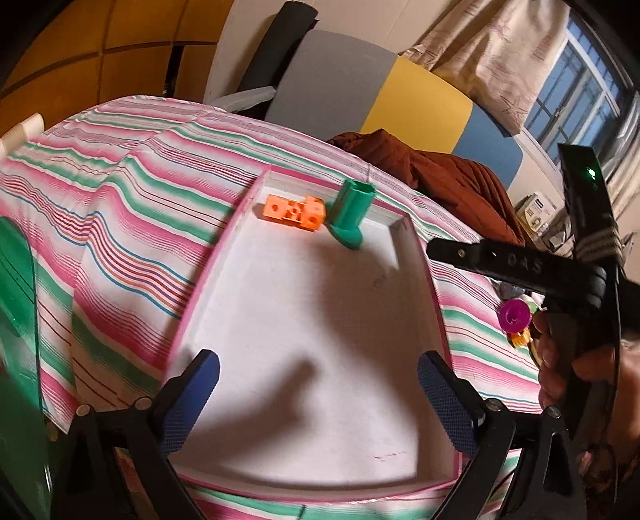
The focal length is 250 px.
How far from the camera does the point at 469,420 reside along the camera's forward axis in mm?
62

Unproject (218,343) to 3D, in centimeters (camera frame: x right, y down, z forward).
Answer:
(-6.6, 4.2, 14.9)

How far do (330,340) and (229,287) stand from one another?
86mm

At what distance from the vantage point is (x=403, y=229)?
0.964ft

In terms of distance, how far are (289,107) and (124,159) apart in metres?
0.815

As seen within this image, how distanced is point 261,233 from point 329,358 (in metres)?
0.129

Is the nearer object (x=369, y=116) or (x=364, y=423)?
(x=364, y=423)

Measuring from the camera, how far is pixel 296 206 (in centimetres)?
23.6

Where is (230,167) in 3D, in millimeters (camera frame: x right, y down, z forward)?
(-114, -147, 282)

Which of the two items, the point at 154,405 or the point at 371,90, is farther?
the point at 371,90

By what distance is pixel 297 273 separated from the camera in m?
0.210

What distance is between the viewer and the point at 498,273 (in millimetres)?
106

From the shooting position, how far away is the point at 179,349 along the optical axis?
0.117 m

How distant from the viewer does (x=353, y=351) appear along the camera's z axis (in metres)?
0.181

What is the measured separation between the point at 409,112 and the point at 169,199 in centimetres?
93.7

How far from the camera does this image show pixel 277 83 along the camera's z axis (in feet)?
2.581

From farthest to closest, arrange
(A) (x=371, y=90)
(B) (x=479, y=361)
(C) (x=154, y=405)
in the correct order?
(A) (x=371, y=90) > (B) (x=479, y=361) > (C) (x=154, y=405)

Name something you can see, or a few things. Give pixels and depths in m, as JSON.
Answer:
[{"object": "magenta disc", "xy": [516, 316], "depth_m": 0.285}, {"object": "orange plastic block", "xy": [294, 212], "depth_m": 0.238}]
